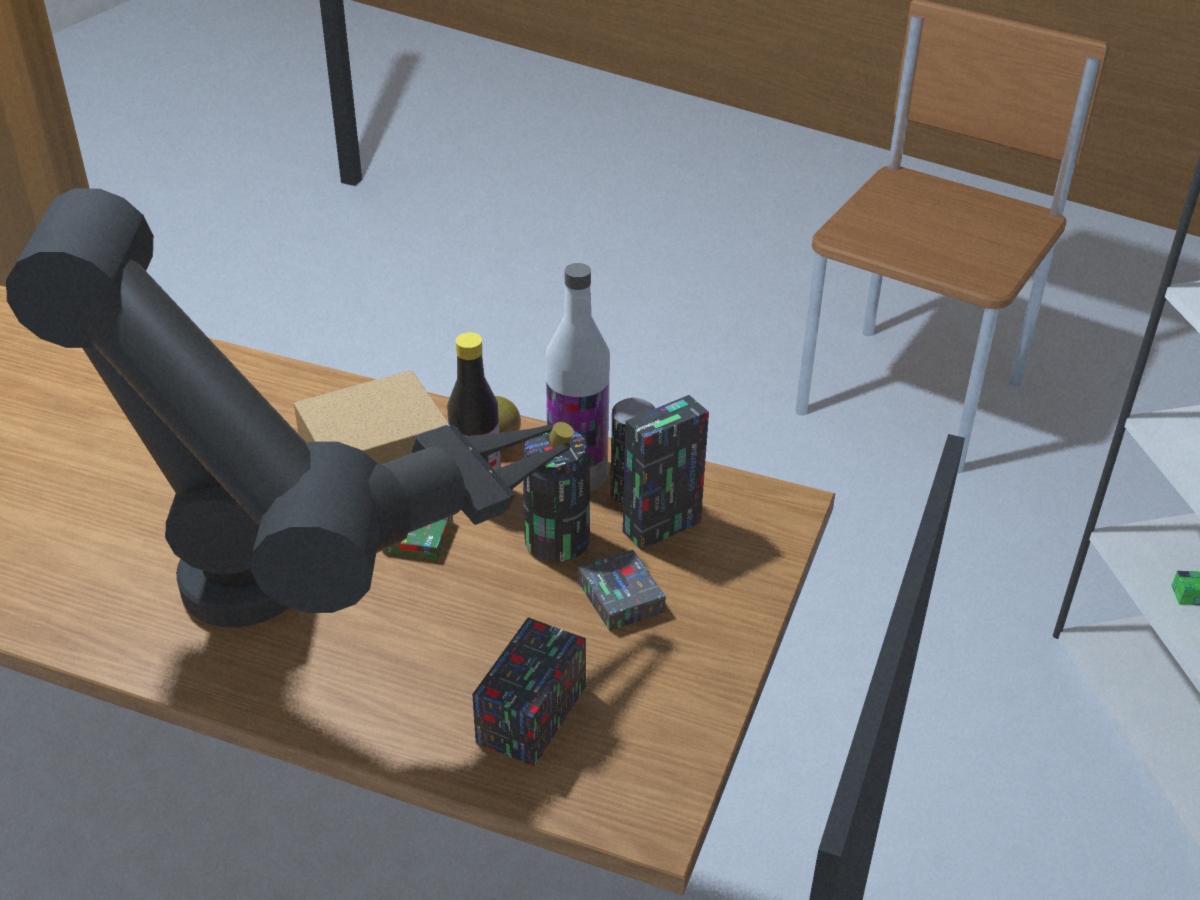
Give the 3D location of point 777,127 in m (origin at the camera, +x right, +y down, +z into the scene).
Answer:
(0.549, -0.998, 4.423)

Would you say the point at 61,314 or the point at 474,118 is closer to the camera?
the point at 61,314

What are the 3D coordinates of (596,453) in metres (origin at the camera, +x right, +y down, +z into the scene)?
(-0.004, 0.004, 1.744)

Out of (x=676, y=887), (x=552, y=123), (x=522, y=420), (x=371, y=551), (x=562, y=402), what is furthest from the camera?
(x=552, y=123)

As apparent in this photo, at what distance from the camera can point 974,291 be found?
113.24 inches

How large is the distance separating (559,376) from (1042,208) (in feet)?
6.038

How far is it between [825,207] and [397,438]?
257.1 centimetres

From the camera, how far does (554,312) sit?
11.885 ft

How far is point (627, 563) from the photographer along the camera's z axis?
1.640 m

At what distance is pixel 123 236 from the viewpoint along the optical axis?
1.360 m

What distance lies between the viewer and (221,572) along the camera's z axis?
61.08 inches

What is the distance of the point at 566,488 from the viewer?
1602 mm

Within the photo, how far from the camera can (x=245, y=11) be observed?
199.70 inches

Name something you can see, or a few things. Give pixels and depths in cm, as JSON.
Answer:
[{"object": "cylinder", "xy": [560, 434], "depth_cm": 149.4}]

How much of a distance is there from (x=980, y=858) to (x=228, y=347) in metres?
1.468

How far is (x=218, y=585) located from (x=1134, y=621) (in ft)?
6.222

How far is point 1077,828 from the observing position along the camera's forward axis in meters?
2.431
